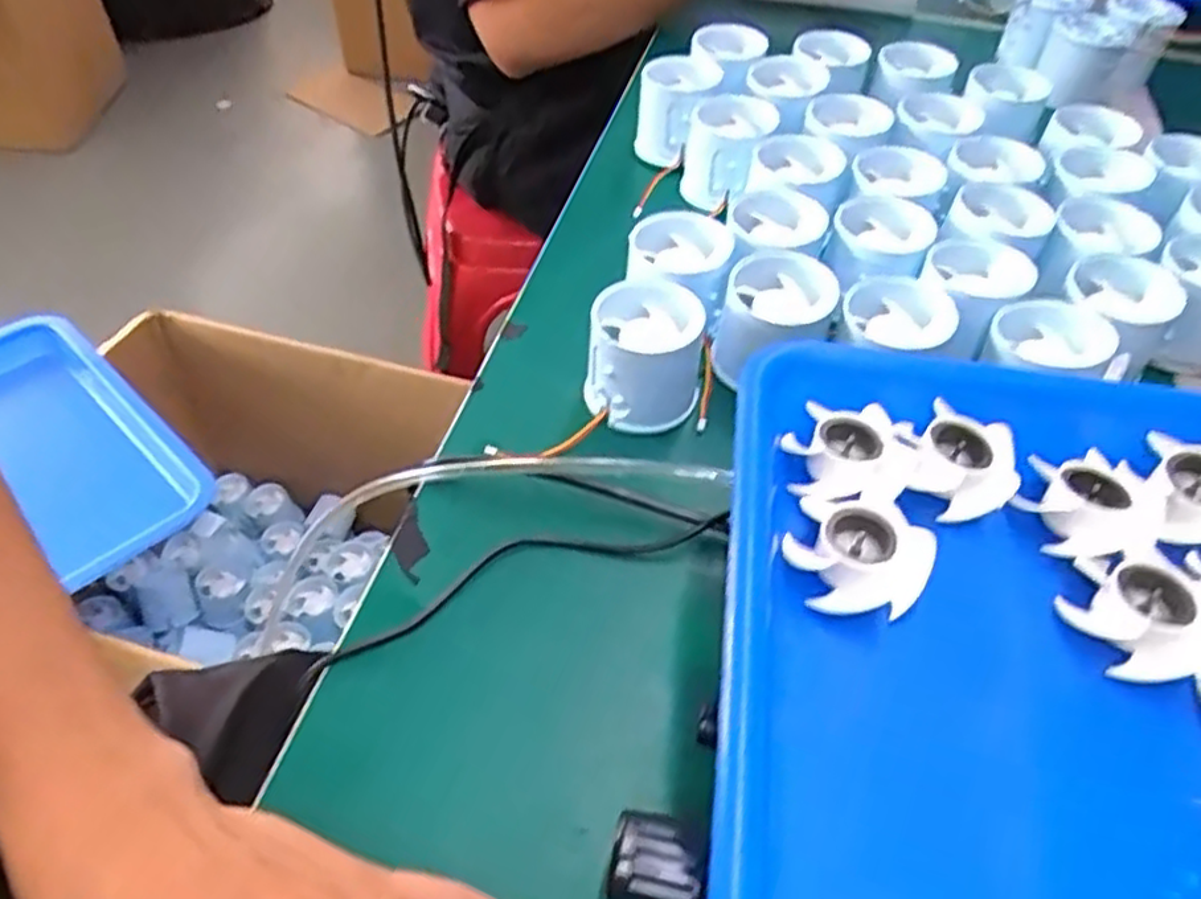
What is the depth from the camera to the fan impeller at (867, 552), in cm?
27.3
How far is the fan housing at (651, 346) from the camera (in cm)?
40.7
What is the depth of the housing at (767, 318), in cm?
41.1
